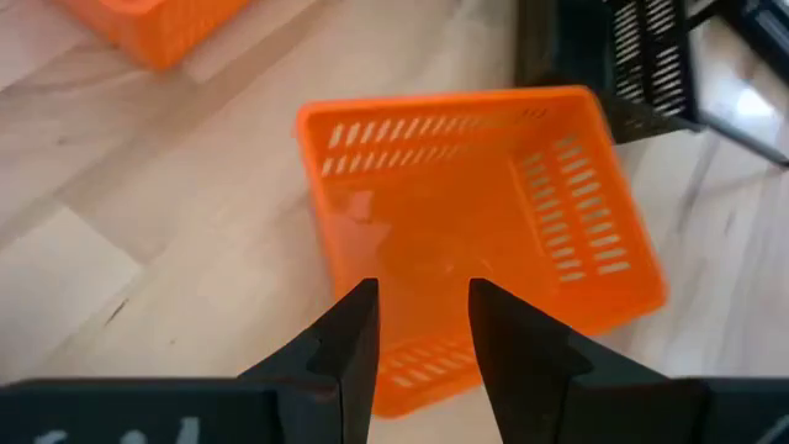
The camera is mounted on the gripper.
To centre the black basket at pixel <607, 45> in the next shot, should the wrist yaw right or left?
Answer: right
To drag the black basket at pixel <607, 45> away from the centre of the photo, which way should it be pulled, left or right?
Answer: right
